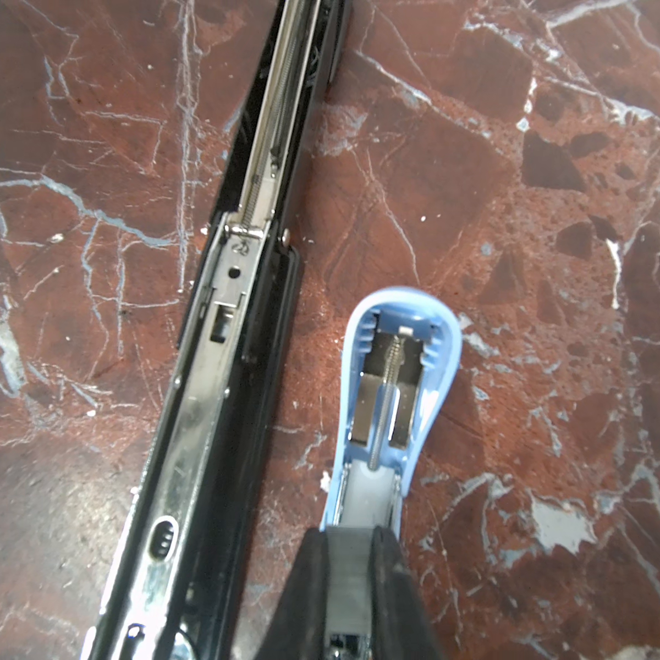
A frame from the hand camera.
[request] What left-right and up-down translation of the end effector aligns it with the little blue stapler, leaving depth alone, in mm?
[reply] Right: 2 millimetres and down: 0 millimetres.
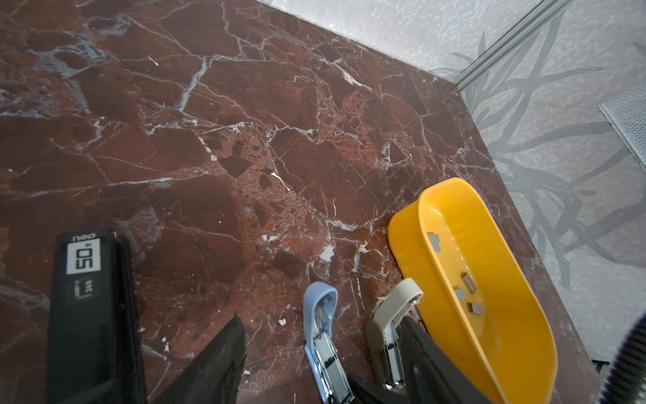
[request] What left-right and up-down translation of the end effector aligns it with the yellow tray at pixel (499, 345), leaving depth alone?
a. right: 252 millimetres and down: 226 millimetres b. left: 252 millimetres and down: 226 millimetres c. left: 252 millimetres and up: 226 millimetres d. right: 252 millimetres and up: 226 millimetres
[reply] a
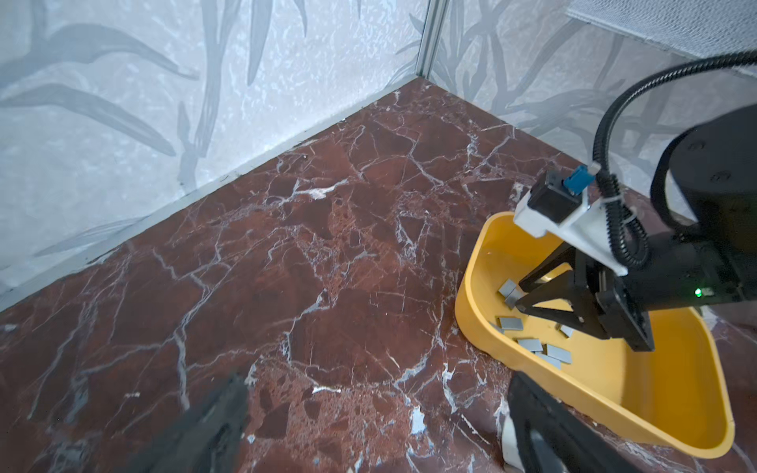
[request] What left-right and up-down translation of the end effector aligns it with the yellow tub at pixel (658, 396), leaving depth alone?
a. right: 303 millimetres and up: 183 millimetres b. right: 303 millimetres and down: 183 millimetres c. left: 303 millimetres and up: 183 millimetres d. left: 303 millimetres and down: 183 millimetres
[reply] b
